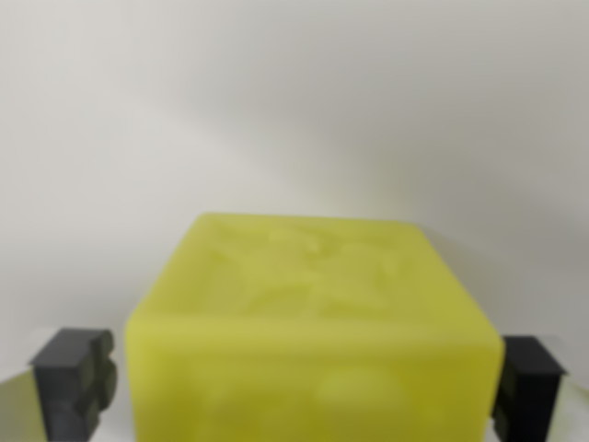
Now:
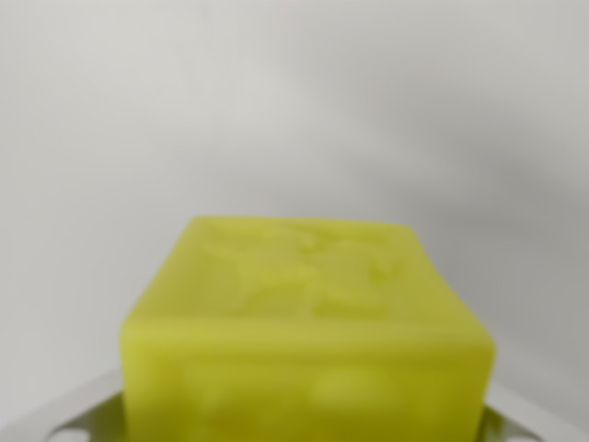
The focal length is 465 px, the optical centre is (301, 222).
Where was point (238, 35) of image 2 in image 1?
out of view
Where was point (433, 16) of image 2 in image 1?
out of view
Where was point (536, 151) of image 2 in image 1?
out of view
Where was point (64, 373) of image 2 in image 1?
out of view
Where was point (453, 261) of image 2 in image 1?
out of view
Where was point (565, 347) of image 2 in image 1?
out of view
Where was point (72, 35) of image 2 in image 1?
out of view
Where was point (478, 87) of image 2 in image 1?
out of view
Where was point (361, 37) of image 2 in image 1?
out of view
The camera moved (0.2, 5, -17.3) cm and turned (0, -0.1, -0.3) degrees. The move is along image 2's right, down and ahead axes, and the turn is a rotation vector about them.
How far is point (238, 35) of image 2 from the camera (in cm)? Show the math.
Same point in image 1: out of view, so can't triangulate
Depth by eye ≈ 26.9 cm
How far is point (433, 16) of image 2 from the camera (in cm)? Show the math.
Same point in image 1: out of view, so can't triangulate
Depth by eye ≈ 26.6 cm
